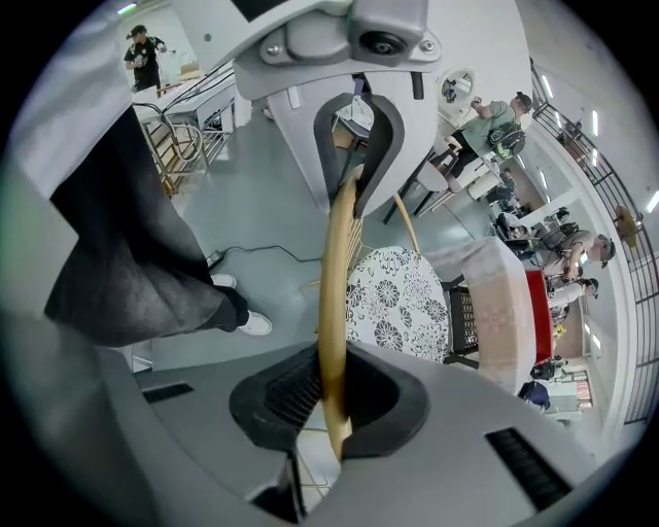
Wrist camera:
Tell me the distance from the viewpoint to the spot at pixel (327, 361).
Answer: 88 mm
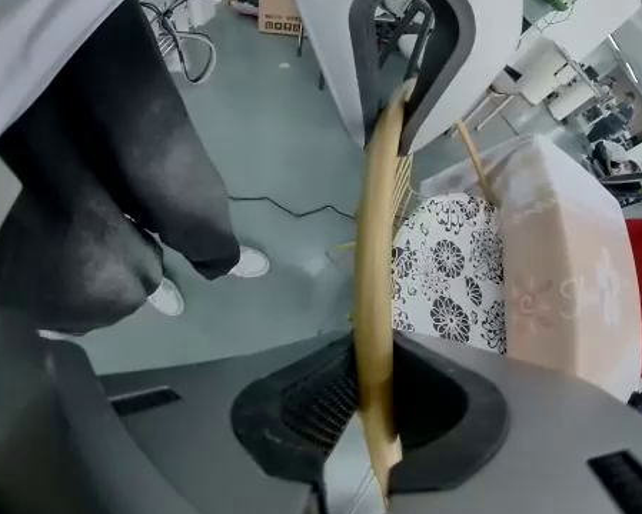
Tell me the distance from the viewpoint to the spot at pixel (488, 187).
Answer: 365 mm
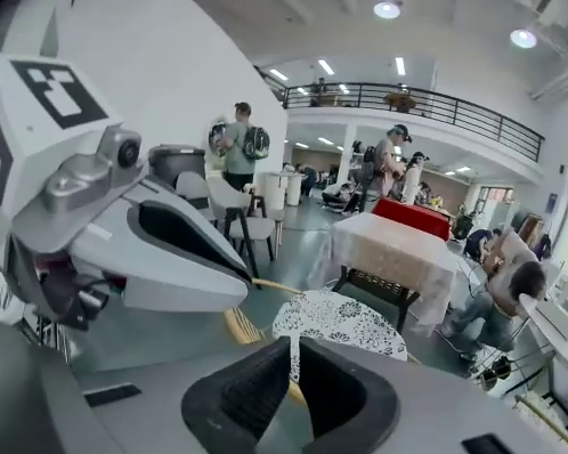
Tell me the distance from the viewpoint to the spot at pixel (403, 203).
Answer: 1671 mm
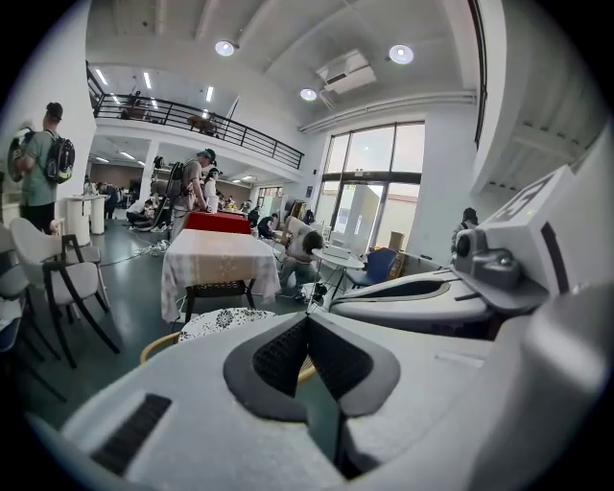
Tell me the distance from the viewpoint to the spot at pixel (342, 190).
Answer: 4664 mm
